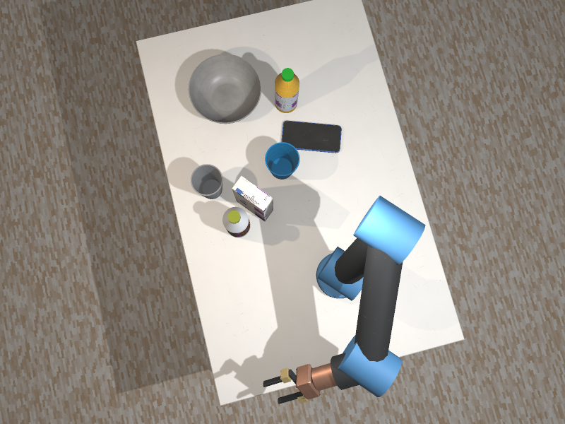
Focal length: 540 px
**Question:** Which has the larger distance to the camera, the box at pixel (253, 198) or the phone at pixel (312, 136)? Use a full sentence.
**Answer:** In terms of distance to the camera, between the box at pixel (253, 198) and the phone at pixel (312, 136) the larger belongs to the phone.

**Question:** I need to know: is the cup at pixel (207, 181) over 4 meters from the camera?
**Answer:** No.

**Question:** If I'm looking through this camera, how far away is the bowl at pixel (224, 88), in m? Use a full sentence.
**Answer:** The bowl at pixel (224, 88) lies at roughly 1.50 meters from the camera.

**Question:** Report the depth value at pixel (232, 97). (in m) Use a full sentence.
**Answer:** The z-distance from the camera to pixel (232, 97) is 1.50 meters.

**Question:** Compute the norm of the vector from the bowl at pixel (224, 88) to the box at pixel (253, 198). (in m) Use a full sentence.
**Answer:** The bowl at pixel (224, 88) and the box at pixel (253, 198) sit about 0.39 meters from each other.

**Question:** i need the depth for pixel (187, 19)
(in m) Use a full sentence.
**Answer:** From the viewpoint of this photo, pixel (187, 19) is 2.40 meters away.

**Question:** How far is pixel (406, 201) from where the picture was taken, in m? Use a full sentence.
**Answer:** Pixel (406, 201) lies at roughly 1.47 meters from the camera.

